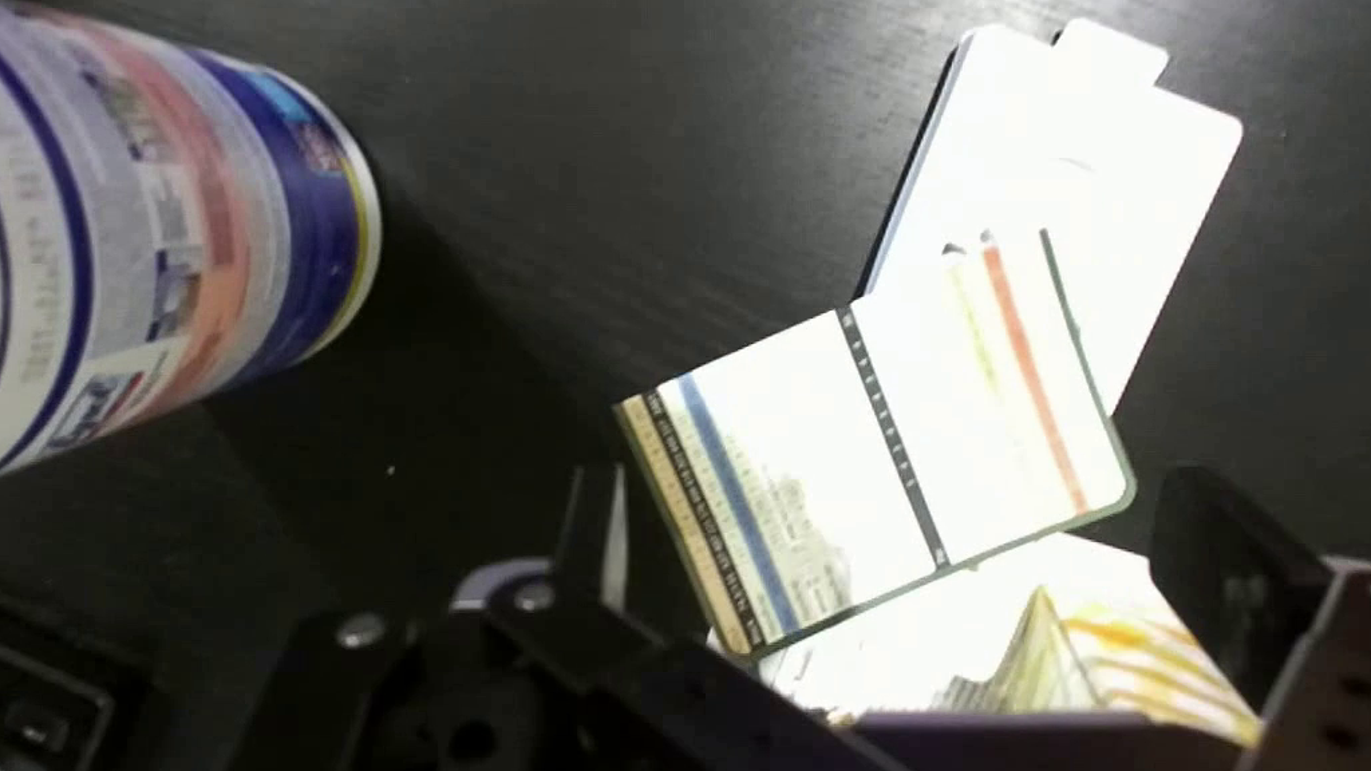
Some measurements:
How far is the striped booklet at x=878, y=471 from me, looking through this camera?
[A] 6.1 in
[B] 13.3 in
[B] 13.3 in
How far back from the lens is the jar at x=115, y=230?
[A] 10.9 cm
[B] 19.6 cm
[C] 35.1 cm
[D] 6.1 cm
[B] 19.6 cm
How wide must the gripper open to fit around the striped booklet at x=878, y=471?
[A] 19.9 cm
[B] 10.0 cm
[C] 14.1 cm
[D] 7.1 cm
[B] 10.0 cm
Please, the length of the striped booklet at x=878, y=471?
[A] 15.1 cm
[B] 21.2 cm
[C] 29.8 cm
[A] 15.1 cm
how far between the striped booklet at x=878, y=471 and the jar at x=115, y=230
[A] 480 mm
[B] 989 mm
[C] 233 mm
[C] 233 mm
